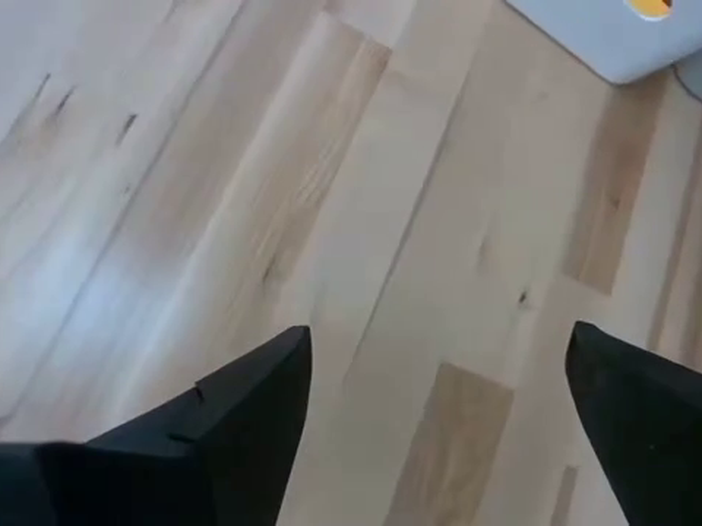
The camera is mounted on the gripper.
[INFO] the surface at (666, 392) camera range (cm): 7
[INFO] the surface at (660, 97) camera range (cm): 31
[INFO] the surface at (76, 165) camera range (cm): 22
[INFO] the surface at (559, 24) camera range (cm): 28
